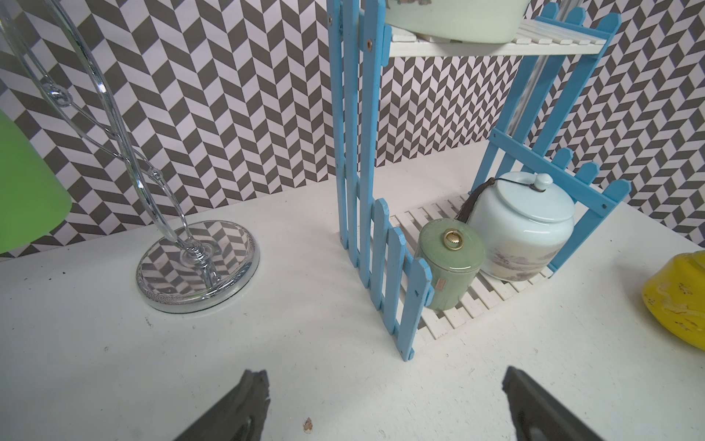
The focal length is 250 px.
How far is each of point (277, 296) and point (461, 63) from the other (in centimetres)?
57.8

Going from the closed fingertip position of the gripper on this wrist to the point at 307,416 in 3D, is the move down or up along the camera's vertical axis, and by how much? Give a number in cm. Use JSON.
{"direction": "down", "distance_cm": 12.4}

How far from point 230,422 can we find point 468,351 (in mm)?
303

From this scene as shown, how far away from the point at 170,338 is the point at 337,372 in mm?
203

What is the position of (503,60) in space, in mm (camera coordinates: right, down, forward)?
(310, -399, 593)

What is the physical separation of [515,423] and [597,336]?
384 millimetres

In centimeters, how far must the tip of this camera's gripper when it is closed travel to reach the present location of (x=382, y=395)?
21.2

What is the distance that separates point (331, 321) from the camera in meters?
0.323

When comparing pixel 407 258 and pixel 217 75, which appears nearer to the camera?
pixel 407 258

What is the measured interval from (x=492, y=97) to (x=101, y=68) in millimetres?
747

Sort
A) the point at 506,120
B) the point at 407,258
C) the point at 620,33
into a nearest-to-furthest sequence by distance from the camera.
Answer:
the point at 407,258 → the point at 506,120 → the point at 620,33

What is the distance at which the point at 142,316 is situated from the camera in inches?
12.03

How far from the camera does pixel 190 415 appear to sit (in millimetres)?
247

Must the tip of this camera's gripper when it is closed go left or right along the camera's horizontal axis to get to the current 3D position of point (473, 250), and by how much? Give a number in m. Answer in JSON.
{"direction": "right", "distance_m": 0.119}

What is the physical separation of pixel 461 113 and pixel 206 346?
68.2 cm

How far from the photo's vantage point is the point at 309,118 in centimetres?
44.3

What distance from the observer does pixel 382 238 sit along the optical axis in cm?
25.1

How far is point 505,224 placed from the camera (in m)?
0.323

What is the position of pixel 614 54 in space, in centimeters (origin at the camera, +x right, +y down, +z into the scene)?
(55.1, -39.7, 56.8)

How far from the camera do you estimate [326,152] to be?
502mm

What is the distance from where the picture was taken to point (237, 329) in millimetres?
306

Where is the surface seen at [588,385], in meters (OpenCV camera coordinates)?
(0.261, 0.169, 0.300)

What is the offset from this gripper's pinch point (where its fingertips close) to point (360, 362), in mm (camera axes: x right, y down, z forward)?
(-17, 89, 199)

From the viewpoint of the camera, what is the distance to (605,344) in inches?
13.33

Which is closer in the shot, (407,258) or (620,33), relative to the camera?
(407,258)

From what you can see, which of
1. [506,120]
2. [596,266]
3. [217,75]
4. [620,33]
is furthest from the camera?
[620,33]

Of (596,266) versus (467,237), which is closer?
(467,237)
